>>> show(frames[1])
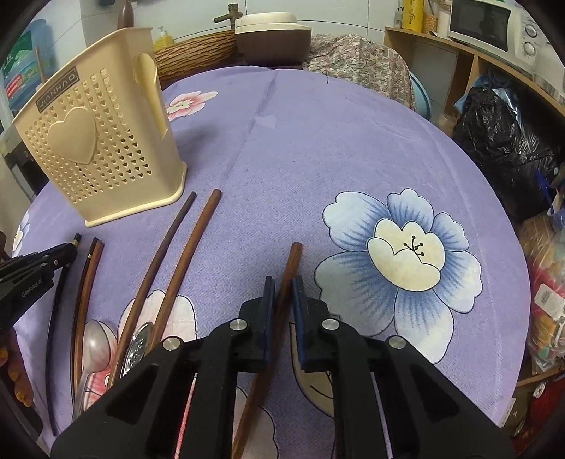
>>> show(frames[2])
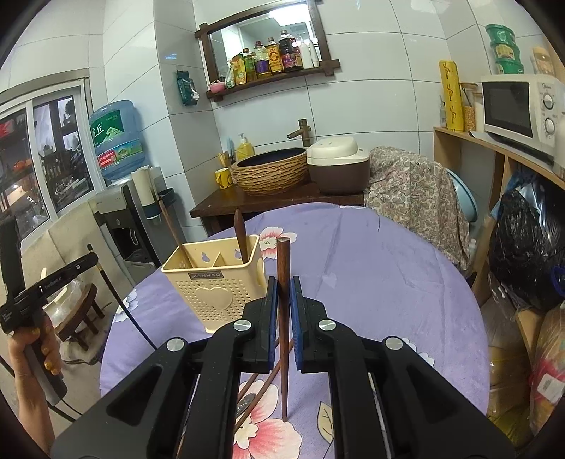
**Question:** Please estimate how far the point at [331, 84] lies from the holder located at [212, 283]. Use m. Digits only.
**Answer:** 1.131

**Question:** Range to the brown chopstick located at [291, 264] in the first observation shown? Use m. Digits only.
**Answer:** 0.137

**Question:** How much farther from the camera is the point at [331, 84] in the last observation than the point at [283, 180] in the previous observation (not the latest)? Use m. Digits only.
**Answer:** 0.762

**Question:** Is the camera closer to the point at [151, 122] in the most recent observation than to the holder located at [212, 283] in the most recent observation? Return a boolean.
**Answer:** false

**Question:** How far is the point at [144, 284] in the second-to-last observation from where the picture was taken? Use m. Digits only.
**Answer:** 0.130

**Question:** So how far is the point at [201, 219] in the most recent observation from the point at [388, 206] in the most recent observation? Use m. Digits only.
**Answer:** 0.887

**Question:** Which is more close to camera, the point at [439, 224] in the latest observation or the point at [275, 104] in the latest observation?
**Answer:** point at [439, 224] in the latest observation

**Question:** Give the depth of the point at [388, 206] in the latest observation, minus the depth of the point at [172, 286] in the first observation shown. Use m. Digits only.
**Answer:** 0.600

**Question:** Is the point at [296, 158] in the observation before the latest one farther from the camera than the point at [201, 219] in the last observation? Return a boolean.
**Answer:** false

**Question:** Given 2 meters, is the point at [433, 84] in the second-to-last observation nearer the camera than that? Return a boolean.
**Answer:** true

